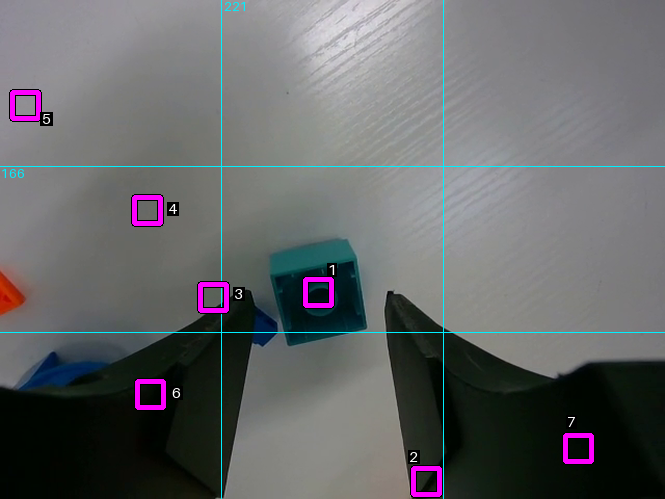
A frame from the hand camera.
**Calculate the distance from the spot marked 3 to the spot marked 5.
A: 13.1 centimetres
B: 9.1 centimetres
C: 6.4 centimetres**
B: 9.1 centimetres

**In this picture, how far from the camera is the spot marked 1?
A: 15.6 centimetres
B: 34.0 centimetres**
A: 15.6 centimetres

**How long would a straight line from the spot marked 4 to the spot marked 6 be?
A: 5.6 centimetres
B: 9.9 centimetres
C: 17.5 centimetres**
B: 9.9 centimetres

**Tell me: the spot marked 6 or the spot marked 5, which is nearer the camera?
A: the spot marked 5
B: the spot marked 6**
B: the spot marked 6

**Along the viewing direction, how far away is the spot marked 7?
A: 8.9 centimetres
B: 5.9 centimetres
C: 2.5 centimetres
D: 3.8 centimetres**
D: 3.8 centimetres

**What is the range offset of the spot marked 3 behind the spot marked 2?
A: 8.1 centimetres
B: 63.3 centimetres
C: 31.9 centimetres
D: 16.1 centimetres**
A: 8.1 centimetres

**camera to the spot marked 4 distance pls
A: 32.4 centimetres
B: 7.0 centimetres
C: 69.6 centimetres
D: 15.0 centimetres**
D: 15.0 centimetres

